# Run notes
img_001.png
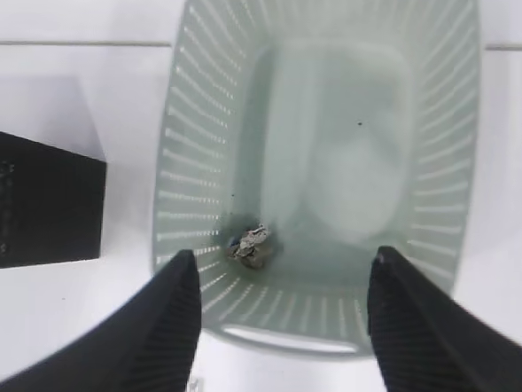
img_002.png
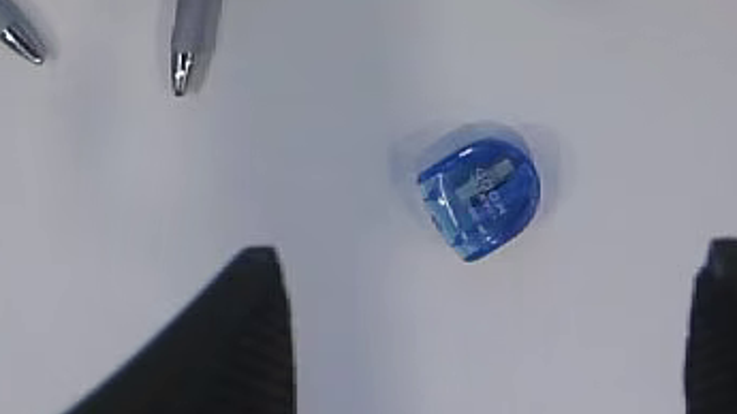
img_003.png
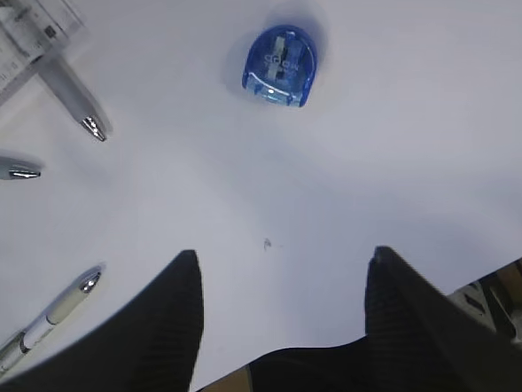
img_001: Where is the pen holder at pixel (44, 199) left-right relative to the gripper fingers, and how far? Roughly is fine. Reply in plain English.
I'd say 14 cm left.
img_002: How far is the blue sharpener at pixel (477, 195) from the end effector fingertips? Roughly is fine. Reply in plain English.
roughly 24 cm
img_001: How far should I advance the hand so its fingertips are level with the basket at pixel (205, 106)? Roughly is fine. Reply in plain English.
Something like 17 cm.
